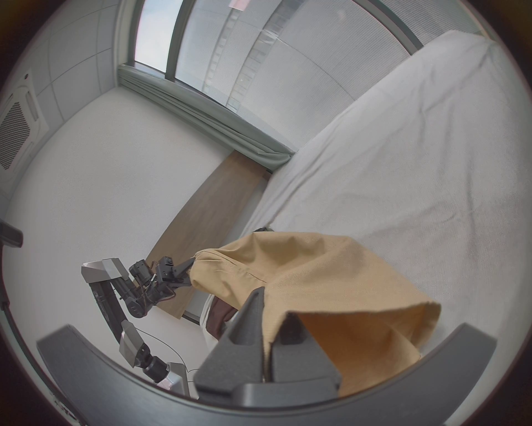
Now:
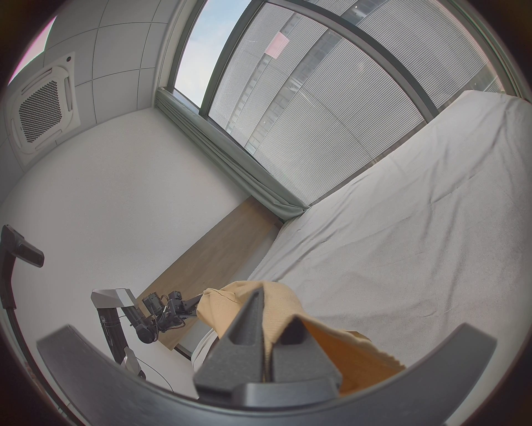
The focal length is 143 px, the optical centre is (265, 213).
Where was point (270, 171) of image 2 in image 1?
[250, 121]
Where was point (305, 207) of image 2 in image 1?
[292, 153]
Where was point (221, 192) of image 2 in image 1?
[202, 152]
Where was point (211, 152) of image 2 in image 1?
[185, 113]
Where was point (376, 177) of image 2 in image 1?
[363, 107]
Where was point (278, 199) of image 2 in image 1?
[263, 148]
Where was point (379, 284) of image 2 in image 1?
[377, 197]
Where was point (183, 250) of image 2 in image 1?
[172, 216]
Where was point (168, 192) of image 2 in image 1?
[146, 163]
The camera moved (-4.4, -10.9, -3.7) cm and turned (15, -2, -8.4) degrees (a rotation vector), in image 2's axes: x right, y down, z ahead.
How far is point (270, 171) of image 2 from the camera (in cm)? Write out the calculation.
Match in image 1: (250, 121)
Lens distortion: too large to triangulate
Estimated depth ≈ 148.2 cm
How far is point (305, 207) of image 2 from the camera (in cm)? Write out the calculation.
Match in image 1: (292, 153)
Lens distortion: small
Without the rotation = (292, 153) rotated by (-15, 2, 8.4) degrees = (301, 198)
Parallax in y = 198 - 207 = -9 px, too small to triangulate
Estimated depth ≈ 136.8 cm
